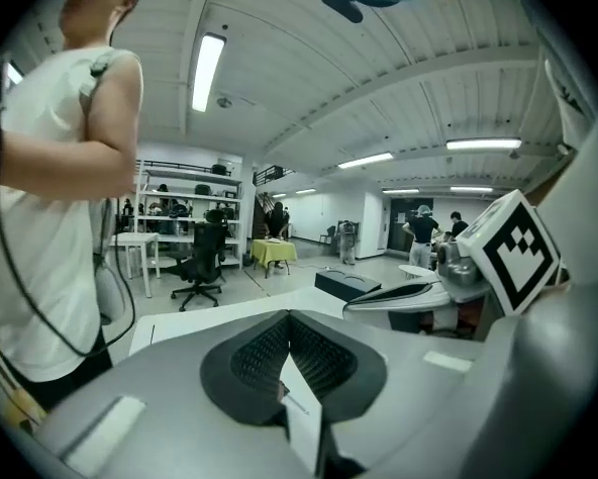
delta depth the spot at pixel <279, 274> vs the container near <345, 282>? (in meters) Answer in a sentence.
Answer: It's 2.45 m deeper.
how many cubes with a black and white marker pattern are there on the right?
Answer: there is one cube with that pattern.
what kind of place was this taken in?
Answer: a large indoor workshop or lab
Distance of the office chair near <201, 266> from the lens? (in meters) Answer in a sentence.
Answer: The camera is 1.44 m from the office chair near <201, 266>.
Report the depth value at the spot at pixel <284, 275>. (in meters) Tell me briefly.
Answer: Estimated at 3.03 m.
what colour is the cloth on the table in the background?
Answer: the cloth is yellow-green.
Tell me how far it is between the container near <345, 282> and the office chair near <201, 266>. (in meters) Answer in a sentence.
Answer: The distance is about 1.51 m.
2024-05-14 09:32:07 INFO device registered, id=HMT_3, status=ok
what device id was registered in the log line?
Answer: the registered device id is HMT_3.
